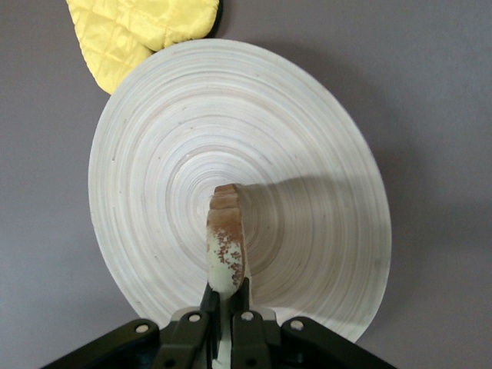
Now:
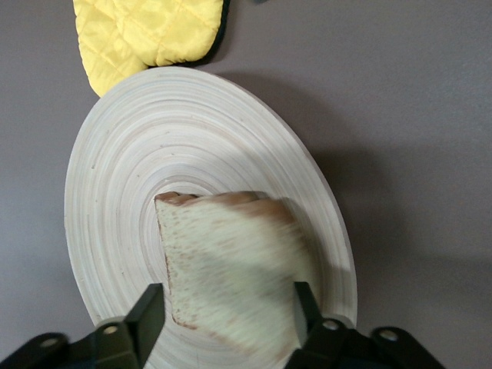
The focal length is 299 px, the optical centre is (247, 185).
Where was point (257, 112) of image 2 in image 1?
[272, 63]
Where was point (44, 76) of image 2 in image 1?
[44, 91]
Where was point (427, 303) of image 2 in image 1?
[446, 207]
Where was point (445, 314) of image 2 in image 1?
[464, 213]
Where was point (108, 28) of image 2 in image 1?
[109, 28]
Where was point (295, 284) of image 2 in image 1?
on the gripper
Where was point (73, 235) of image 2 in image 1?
[101, 230]
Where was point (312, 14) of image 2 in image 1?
out of view
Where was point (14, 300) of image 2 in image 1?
[37, 325]
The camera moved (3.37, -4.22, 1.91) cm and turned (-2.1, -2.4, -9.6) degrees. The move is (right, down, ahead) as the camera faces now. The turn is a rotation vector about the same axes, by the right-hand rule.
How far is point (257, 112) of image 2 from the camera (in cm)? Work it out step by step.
Same point in image 1: (272, 63)
Lens distortion: small
Corrected for the turn = (272, 63) rotated by (2.1, 2.4, 9.6) degrees = (306, 56)
Disparity in y = 56 − 112 = -56 px
Pixels from centre = 56 − 185 = -129 px
Depth = (focal length × move down − pixels from centre × move ahead) ÷ disparity = (299 × (-4.22) − (-129) × 1.91) ÷ (-56) = (-1261.78 − (-246.39)) ÷ (-56) = -1015.39 ÷ (-56) = 18.1 cm
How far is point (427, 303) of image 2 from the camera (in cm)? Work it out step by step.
Same point in image 1: (446, 207)
Lens distortion: small
Corrected for the turn = (446, 207) rotated by (2.1, 2.4, 9.6) degrees = (458, 231)
Disparity in y = 231 − 303 = -72 px
Pixels from centre = 231 − 185 = 46 px
Depth = (focal length × move down − pixels from centre × move ahead) ÷ disparity = (299 × (-4.22) − 46 × 1.91) ÷ (-72) = (-1261.78 − 87.86) ÷ (-72) = -1349.64 ÷ (-72) = 18.7 cm
